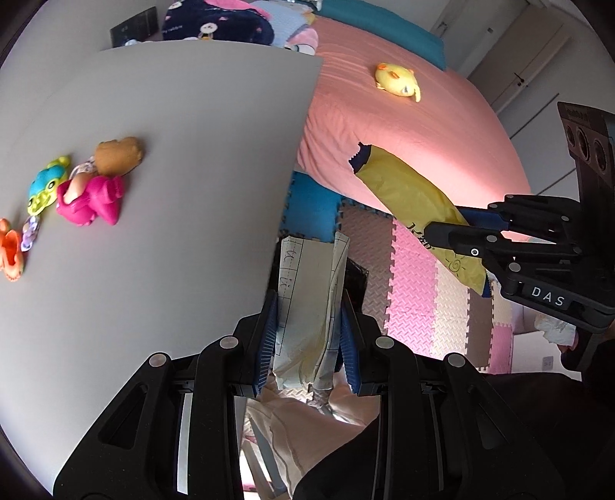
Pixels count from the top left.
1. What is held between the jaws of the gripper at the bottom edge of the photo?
A creased, pale paper-like piece
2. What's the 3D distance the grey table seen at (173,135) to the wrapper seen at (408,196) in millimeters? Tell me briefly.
228 mm
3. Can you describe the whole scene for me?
A grey table with a few small colourful toys fills the left side, and a bed with a pink sheet is at the top right with a yellow soft toy on it. Coloured foam mats cover part of the floor between them. Two black grippers are in view, one reaching in from the bottom and another from the right, each with something thin and crumpled in its jaws.
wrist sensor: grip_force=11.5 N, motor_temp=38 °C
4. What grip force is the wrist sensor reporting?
11.5 N
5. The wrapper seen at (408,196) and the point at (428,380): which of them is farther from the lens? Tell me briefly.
The wrapper seen at (408,196), I'd say.
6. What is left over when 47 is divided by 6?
5
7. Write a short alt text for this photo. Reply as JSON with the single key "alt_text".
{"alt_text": "Wrist camera view of two black robot grippers at work beside a grey table with small colourful toys, with a pink bed behind."}
